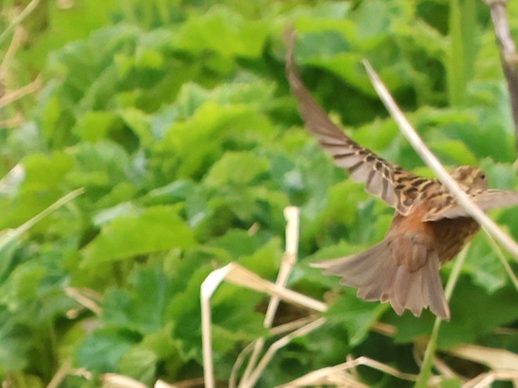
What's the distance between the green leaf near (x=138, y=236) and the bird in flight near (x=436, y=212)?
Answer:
190 mm
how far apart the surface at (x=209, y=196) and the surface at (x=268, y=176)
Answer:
43 mm
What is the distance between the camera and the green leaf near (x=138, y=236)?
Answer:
801 mm
